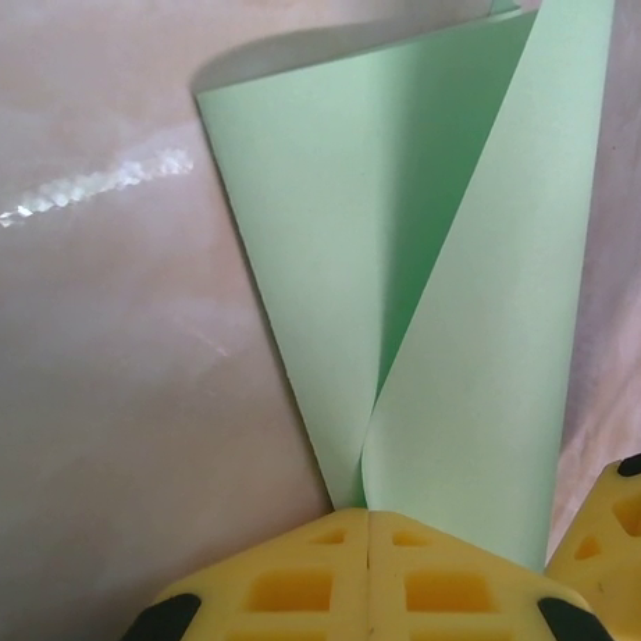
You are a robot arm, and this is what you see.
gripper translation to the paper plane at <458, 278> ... right by 0.016 metres / up by 0.039 metres / forward by 0.023 metres
